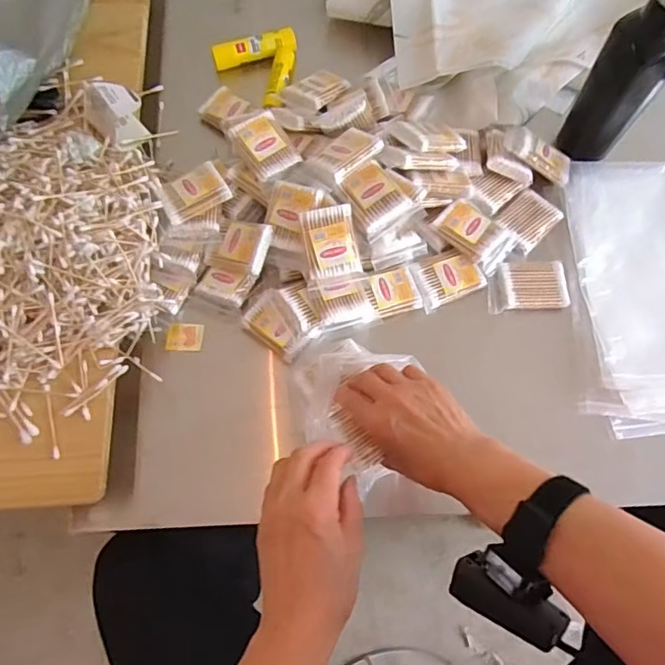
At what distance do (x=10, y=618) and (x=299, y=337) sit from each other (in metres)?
0.738

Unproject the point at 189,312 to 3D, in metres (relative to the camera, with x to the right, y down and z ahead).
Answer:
(-0.161, -0.023, 0.612)

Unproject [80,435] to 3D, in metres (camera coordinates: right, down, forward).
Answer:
(-0.231, 0.094, 0.498)

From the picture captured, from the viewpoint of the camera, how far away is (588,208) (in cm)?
62.8

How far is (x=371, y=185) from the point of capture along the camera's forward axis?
0.576 metres

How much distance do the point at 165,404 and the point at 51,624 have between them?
0.566 metres

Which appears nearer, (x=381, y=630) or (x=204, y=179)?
(x=204, y=179)

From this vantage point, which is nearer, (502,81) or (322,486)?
(322,486)

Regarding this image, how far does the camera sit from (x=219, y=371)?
0.615m

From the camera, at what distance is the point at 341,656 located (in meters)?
0.849

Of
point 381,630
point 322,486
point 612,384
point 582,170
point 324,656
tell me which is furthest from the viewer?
point 381,630

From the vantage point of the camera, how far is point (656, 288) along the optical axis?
23.75 inches

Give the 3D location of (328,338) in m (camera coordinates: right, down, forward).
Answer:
(-0.004, 0.007, 0.581)

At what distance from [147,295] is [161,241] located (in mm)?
70

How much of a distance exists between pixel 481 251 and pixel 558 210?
0.113 metres

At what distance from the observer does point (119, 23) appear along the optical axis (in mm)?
679

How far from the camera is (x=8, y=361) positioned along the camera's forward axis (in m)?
0.503

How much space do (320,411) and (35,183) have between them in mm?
353

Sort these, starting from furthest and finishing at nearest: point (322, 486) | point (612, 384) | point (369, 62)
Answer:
point (369, 62) > point (612, 384) > point (322, 486)

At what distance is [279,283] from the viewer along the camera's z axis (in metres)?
0.608

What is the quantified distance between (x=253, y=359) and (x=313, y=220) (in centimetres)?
17.1

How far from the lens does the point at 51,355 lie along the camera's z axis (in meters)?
0.506
